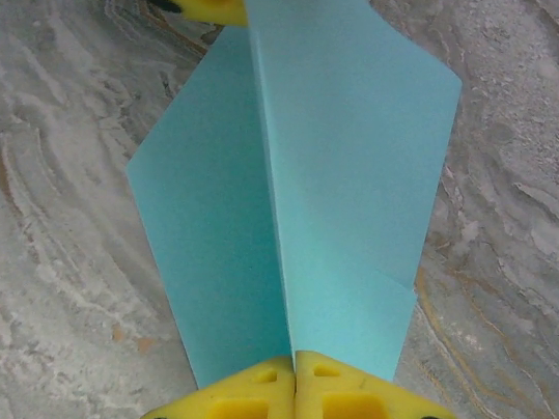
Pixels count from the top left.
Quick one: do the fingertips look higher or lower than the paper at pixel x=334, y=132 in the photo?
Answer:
Lower
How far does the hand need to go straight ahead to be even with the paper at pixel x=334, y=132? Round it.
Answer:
About 0.08 m
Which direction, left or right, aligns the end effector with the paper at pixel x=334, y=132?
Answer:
Right
